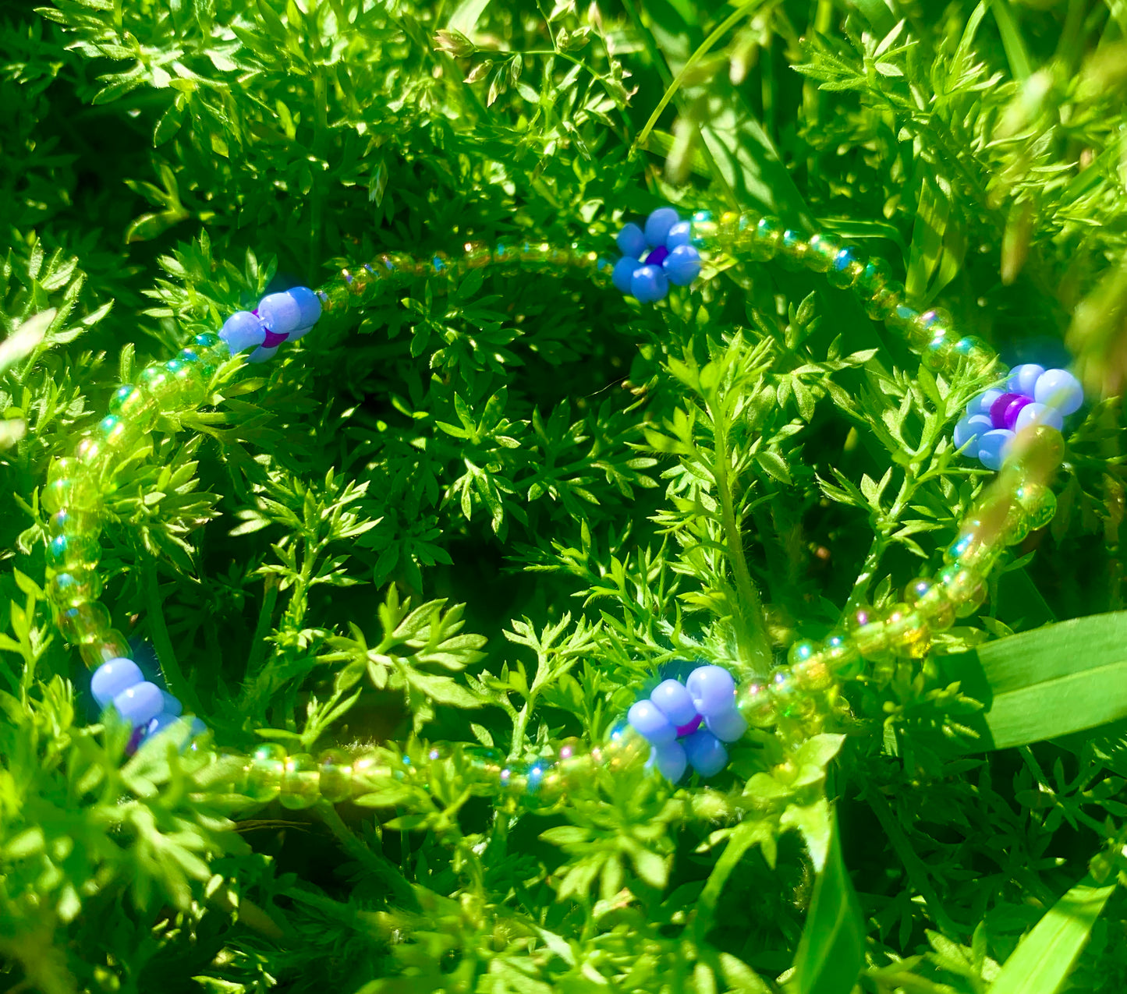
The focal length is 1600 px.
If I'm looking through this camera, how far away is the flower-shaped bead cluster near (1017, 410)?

10.7cm

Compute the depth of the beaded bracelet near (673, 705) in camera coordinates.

9.6cm

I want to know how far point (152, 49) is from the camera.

11.0cm

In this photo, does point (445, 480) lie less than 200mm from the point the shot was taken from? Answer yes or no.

Yes

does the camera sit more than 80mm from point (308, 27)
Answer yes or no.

Yes

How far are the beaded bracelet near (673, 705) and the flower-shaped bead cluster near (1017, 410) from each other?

3.2cm

